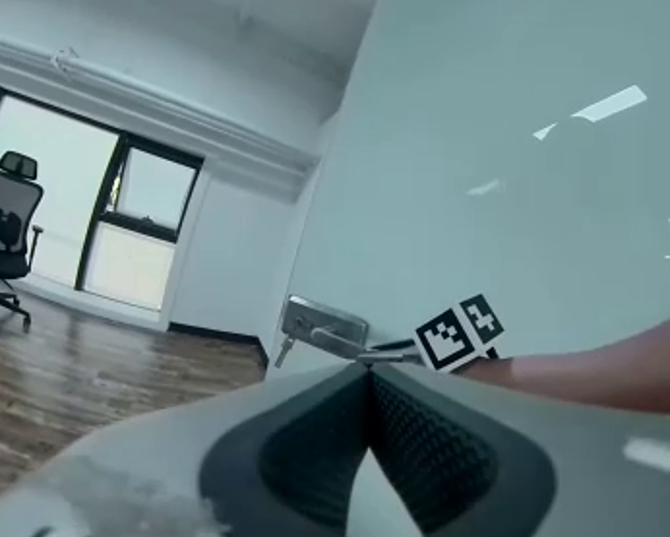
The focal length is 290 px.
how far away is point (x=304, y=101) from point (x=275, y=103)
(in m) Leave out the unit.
0.32

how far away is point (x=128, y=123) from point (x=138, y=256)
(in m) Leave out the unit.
1.28

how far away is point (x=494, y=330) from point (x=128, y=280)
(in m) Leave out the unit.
3.21

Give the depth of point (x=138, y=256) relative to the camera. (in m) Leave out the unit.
2.63

